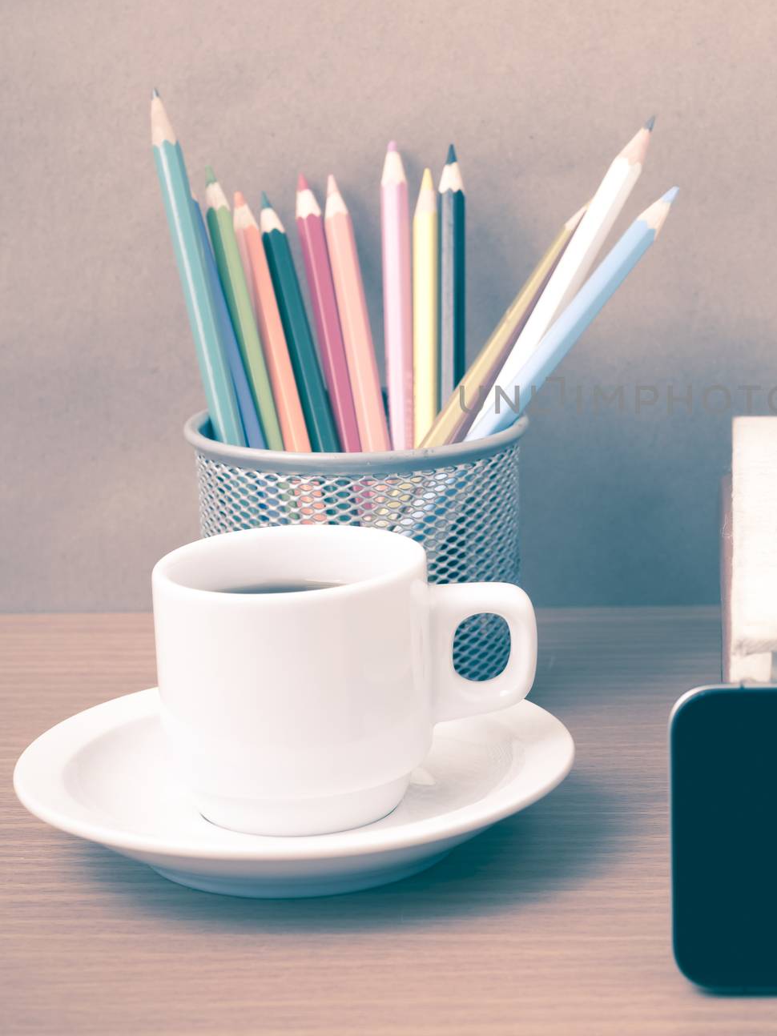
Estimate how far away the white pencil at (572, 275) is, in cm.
82.5
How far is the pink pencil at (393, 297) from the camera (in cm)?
85.4
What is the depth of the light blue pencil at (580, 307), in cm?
81.4
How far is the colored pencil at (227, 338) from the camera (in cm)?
83.7
